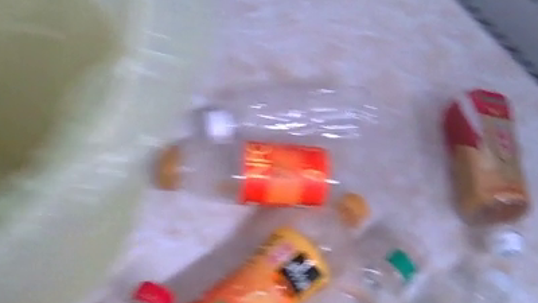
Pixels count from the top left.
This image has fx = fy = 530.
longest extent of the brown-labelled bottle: 0.145 m
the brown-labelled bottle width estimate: 0.069 m
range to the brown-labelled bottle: 0.536 m
